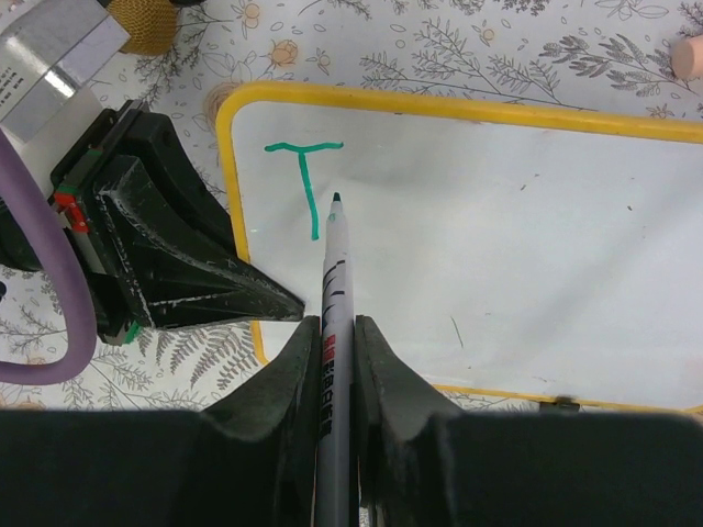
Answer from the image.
the spot at [611, 321] depth - 25.0 cm.
distance the spot at [568, 33] to the spot at [611, 321] - 21.1 cm.
camera depth of the spot at [584, 461] - 3.2 cm.
the spot at [646, 393] vs the spot at [549, 131] farther - The spot at [646, 393].
the spot at [114, 210] vs the spot at [568, 33] closest - The spot at [114, 210].
measured depth of the spot at [431, 169] - 18.8 cm.
distance the spot at [431, 169] to the spot at [646, 393] - 23.2 cm.
